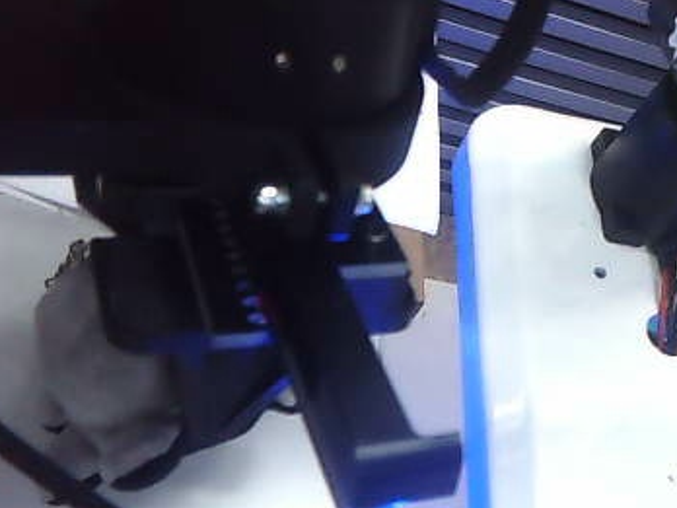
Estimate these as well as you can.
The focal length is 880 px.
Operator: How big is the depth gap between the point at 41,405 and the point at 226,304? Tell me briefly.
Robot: Roughly 12.4 centimetres.
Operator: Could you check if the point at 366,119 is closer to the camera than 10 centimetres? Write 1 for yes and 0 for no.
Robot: 0
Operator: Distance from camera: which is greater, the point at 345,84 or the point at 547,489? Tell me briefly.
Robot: Probably the point at 547,489.
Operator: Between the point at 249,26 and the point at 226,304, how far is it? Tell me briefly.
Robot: Around 4.5 centimetres.
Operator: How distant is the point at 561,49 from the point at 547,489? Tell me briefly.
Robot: Estimated: 85.7 centimetres.
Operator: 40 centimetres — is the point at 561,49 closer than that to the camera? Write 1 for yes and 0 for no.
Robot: 0
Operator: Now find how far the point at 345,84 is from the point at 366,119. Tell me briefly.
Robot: approx 0.9 centimetres
